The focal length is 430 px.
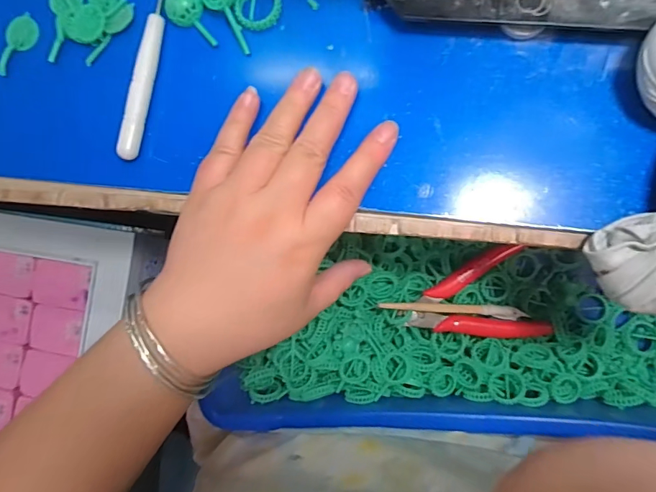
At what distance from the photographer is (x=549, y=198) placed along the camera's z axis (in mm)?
212

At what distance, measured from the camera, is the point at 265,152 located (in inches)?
8.58

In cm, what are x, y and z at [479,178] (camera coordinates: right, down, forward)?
(7.8, -3.5, 21.8)

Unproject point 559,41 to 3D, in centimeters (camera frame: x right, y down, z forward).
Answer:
(11.7, -10.4, 21.5)

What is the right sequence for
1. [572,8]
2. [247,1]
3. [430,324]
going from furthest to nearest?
[430,324] > [247,1] > [572,8]

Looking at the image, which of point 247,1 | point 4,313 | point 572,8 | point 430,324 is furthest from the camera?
point 4,313

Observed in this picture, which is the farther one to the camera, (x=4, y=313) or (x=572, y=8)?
(x=4, y=313)

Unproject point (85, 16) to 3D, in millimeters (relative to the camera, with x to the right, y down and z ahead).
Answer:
(-140, -132, 252)

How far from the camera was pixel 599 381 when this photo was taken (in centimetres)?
31.6

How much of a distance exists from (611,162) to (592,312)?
0.166m

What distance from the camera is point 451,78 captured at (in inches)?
8.73

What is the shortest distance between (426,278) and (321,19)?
199 mm

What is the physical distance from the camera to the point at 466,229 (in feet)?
0.721

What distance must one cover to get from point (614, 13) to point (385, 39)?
0.107 m

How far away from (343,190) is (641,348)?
0.893 ft

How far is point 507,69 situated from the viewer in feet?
0.711

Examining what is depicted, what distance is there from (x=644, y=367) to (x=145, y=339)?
1.108 feet

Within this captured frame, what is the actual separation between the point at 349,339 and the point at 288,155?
0.560ft

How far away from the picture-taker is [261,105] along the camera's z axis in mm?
235

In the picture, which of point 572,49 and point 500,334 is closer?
point 572,49

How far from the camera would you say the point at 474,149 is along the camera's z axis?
0.717 feet

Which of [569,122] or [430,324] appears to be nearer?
[569,122]

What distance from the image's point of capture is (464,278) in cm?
32.6
